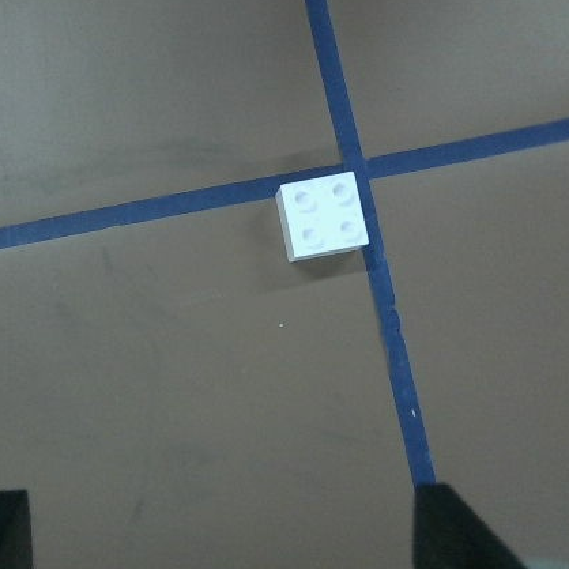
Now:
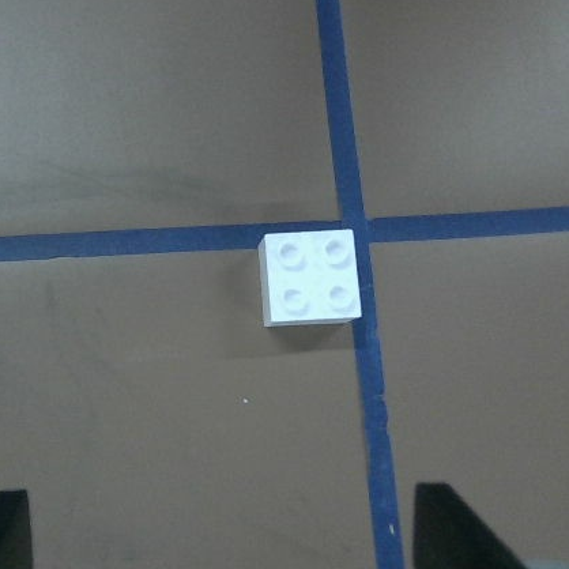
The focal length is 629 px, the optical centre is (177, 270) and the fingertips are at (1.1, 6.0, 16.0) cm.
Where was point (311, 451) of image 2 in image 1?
[340, 358]
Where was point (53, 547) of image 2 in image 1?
[142, 459]
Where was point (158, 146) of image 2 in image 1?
[179, 120]
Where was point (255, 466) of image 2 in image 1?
[295, 376]
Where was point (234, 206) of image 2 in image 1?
[250, 163]
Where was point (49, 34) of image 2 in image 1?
[71, 35]
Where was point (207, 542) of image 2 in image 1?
[264, 441]
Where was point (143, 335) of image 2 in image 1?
[189, 282]
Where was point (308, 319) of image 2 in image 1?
[324, 251]
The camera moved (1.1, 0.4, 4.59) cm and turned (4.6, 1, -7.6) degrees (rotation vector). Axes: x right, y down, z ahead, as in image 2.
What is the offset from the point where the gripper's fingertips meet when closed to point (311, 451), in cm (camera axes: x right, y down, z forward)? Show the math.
Match in image 1: (340, 358)
Lens distortion: small
Without the rotation = (340, 358) rotated by (-4.6, -1, 7.6) degrees = (314, 430)
Shift in y = 430 - 451 = -21 px
Pixels from centre = 430 - 270 = 160 px
Depth = (focal length · move down - pixels from centre · move ahead) / shift = (629 · 0.4 - 160 · 4.59) / (-21) = (251.6 - 734.4) / (-21) = -482.8 / (-21) = 23.0 cm
Right of the camera = (x - centre x) · depth / focal length = (311 - 177) · 23.0 / 629 = 4.9 cm
Down from the camera = (y - centre y) · depth / focal length = (451 - 270) · 23.0 / 629 = 6.6 cm
From the fingertips = (right, down, depth) - fingertips = (4.9, 6.6, 23.0) - (1.1, 6.0, 16.0) = (3.8, 0.6, 7.0) cm
Between the fingers? no
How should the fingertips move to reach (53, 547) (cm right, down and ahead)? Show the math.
Match in image 1: (142, 459)
Lens distortion: small
Without the rotation = (142, 459) rotated by (-4.6, -1, 7.6) degrees = (101, 508)
Shift in x = 101 - 53 = 48 px
Pixels from centre = 101 - 177 = -76 px
Depth = (focal length · move right - pixels from centre · move ahead) / shift = (629 · 1.1 - (-76) · 4.59) / 48 = (691.9 - (-348.84)) / 48 = 1040.74 / 48 = 21.7 cm
Right of the camera = (x - centre x) · depth / focal length = (53 - 177) · 21.7 / 629 = -4.3 cm
Down from the camera = (y - centre y) · depth / focal length = (547 - 270) · 21.7 / 629 = 9.6 cm
From the fingertips = (right, down, depth) - fingertips = (-4.3, 9.6, 21.7) - (1.1, 6.0, 16.0) = (-5.4, 3.6, 5.7) cm
Between the fingers? no
